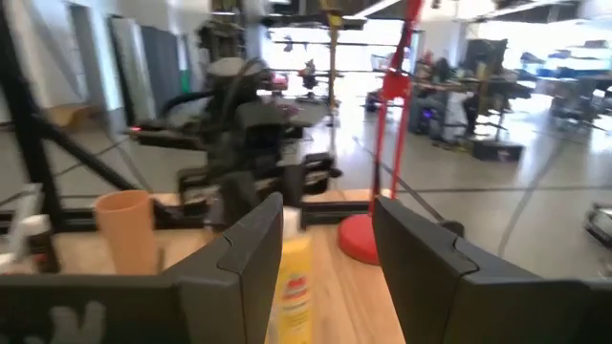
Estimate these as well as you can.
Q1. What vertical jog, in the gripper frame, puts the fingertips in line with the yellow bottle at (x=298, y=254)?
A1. down 10.6 cm

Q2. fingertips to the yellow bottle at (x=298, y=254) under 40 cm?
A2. yes

